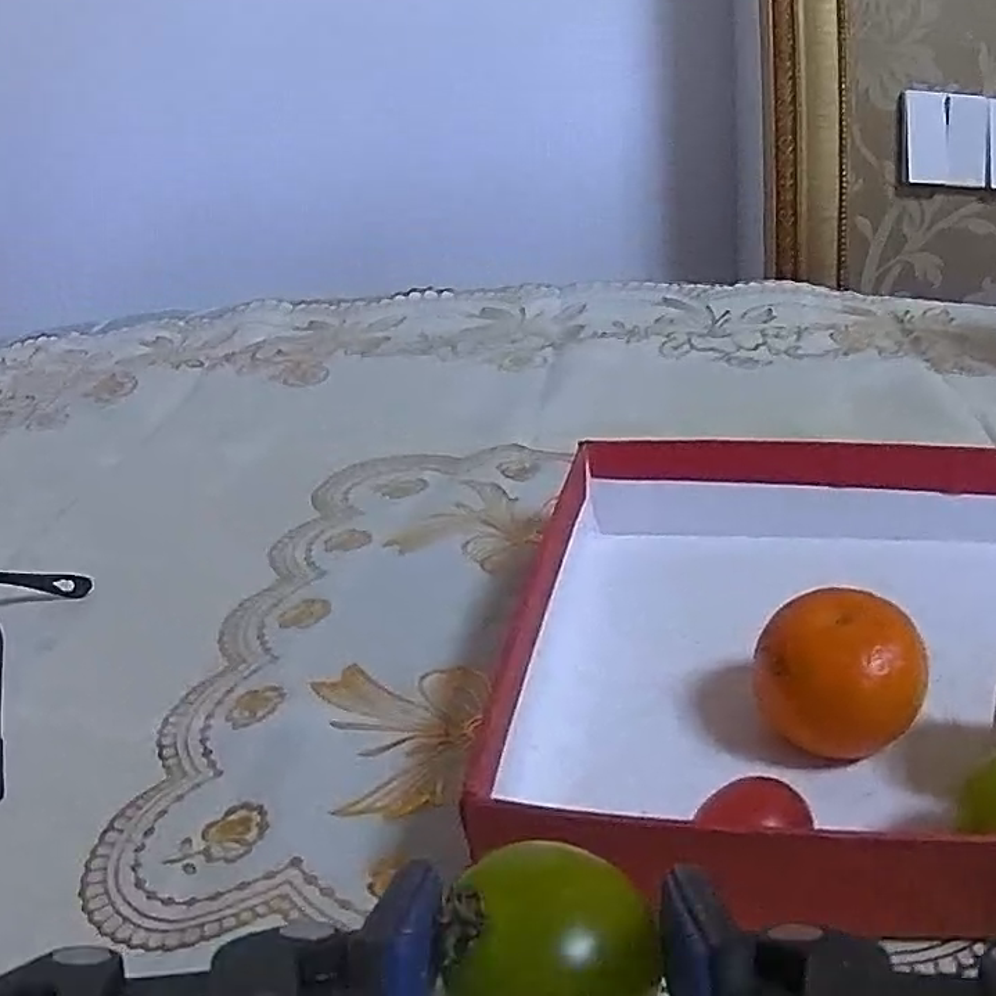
Prompt: If the frame stays fixed, which way must the picture move to put the orange seen at x=842, y=668 in the centre, right or left?
Response: left

Prompt: Would moving the green tomato seen at x=550, y=974 rightward in the camera view bring it horizontally closer to the orange seen at x=842, y=668?
Response: yes

Prompt: Moving straight at a fixed speed, which of the green tomato seen at x=550, y=974 or the red tomato seen at x=750, y=799 would take the camera more seconds to touch?
Response: the red tomato

Prompt: If this photo were rotated 90 degrees clockwise, would the red tomato seen at x=750, y=799 end up nearer the bottom or top?
Response: bottom

